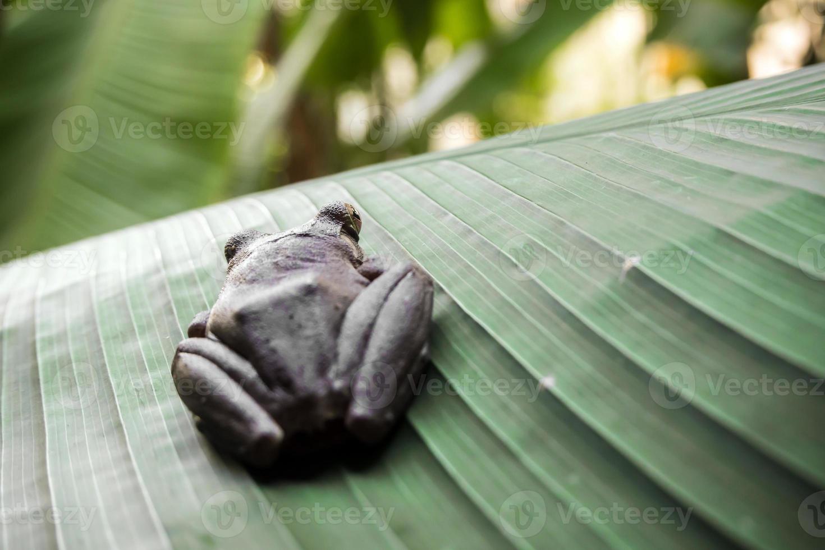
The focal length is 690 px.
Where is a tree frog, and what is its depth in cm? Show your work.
Pixel: (305, 342)
Edge pixels: (201, 431), (409, 263)
Apparent size = sqrt((409 - 201)^2 + (431 - 263)^2) = 267 px
True size: about 4.0 cm
Distance from the camera = focal length * true size / apparent size = 690 * 4.0 / 267 = 10.3 cm
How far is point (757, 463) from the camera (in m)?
0.082
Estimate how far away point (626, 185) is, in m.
0.122
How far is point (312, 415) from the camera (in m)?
0.095
